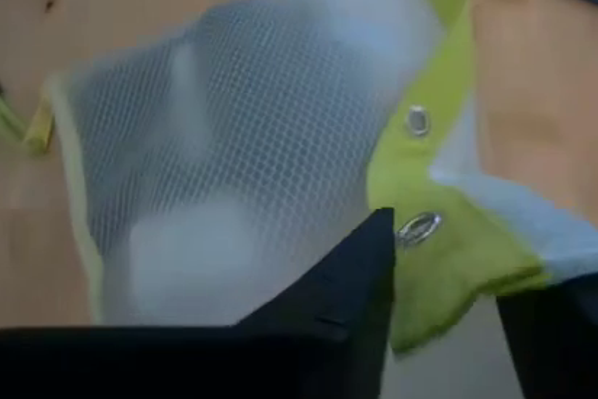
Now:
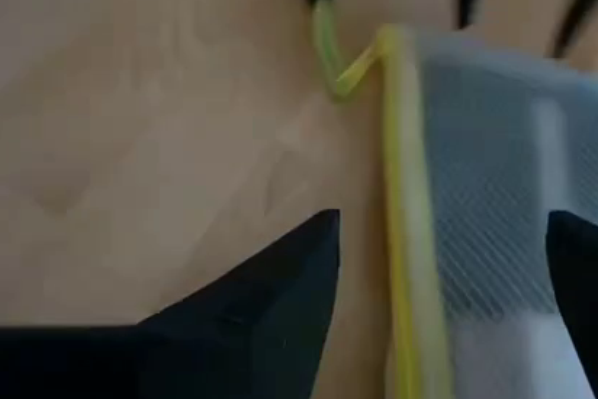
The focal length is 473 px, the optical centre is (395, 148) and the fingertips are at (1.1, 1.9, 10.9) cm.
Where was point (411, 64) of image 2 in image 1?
[62, 97]
